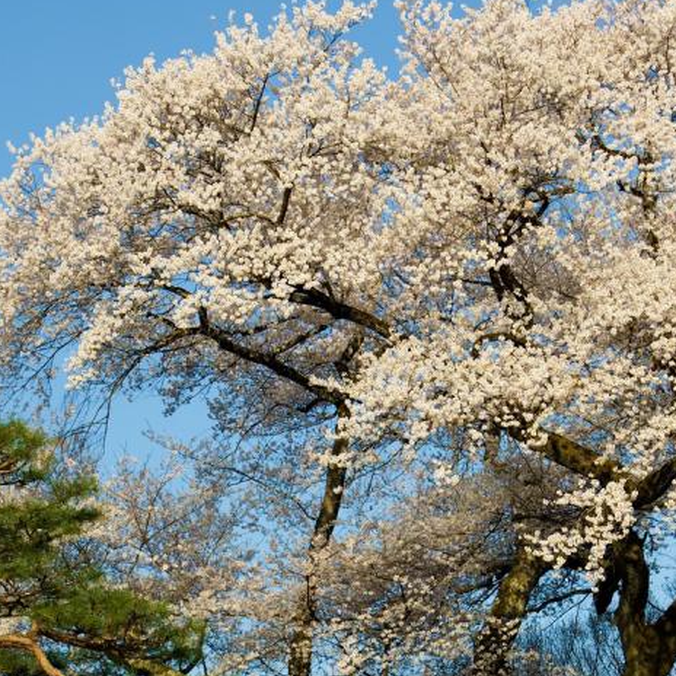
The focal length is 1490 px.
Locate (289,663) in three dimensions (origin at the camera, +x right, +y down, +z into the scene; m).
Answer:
(-0.68, 4.44, 20.20)

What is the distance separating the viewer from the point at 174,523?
21.6 meters

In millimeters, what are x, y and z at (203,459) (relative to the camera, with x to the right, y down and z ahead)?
(-2021, 1837, 22644)

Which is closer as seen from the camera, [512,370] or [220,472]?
[512,370]

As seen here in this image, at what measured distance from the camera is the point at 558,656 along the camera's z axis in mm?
26064

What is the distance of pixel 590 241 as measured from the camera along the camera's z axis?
64.5ft

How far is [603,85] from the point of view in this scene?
2126 cm

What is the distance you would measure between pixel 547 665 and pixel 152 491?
717cm

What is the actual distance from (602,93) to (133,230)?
657cm

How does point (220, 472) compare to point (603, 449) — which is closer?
point (603, 449)

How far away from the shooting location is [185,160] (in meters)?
20.6

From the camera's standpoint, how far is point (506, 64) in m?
20.2

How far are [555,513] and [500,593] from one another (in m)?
1.41

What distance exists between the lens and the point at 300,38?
68.2 ft

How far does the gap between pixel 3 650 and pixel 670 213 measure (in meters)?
10.3

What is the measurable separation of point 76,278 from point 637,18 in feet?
29.6

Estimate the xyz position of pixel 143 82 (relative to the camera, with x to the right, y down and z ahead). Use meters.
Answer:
(-2.56, -3.38, 20.60)

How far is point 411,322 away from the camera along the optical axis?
20424 millimetres

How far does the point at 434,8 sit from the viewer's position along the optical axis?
875 inches

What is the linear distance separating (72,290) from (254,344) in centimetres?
297
